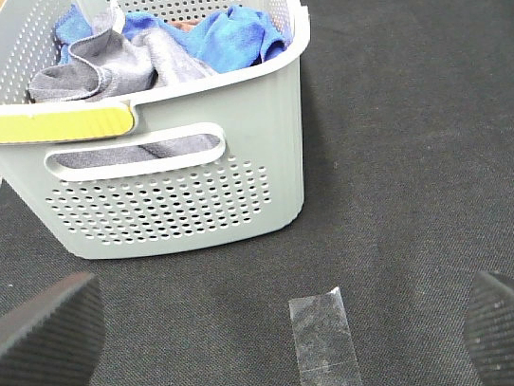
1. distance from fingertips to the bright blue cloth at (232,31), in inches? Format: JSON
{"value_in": 17.2}
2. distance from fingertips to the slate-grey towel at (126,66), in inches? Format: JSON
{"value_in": 15.0}
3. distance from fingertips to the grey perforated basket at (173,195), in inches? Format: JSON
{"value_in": 10.1}
